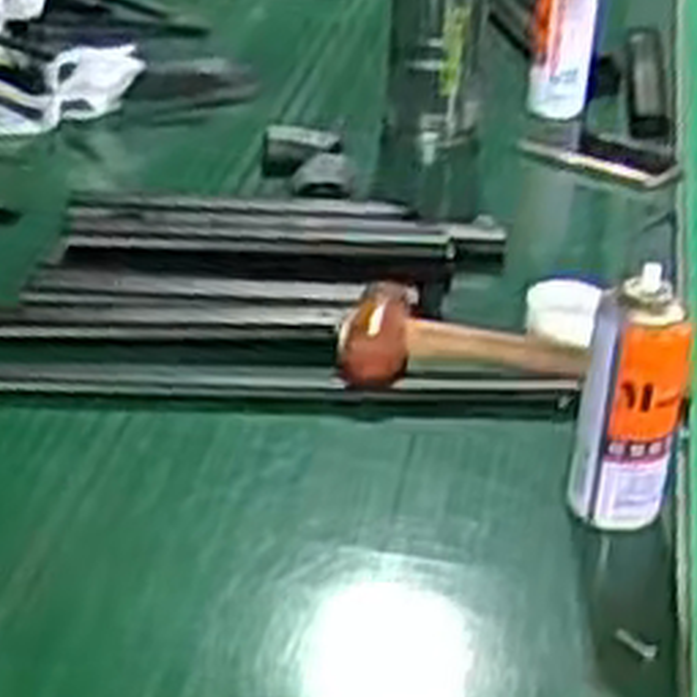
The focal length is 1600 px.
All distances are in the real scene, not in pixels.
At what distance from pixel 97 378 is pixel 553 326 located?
36.8 centimetres

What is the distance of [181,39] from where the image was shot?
1.947m

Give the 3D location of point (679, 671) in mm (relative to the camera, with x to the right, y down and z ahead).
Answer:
(206, 201, 995)

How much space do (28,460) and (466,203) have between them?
1.902 ft

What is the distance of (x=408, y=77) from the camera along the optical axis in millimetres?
1707

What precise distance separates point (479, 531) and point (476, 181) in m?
0.634

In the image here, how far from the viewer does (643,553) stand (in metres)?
1.104

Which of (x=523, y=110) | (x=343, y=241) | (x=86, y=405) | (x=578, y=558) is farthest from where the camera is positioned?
(x=523, y=110)

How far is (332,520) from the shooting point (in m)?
1.125

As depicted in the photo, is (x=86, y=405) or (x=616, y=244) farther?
(x=616, y=244)

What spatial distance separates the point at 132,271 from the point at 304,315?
0.157 meters

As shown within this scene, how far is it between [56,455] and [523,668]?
0.399 meters

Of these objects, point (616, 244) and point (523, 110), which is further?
point (523, 110)

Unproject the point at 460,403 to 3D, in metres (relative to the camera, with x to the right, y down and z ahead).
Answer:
(0.087, 0.043, 1.255)

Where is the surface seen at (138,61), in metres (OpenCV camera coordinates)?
(-0.235, -0.318, 1.818)

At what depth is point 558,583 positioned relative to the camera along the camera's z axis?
1085 mm

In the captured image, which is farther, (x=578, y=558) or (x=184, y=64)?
(x=184, y=64)

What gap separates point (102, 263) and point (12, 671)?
503mm

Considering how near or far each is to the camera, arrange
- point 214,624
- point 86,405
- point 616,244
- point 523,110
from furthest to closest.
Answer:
point 523,110 → point 616,244 → point 86,405 → point 214,624

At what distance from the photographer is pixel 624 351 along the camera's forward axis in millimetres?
1062

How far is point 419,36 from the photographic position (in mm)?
1690

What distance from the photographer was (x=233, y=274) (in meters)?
1.376

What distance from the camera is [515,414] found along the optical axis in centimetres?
125.3
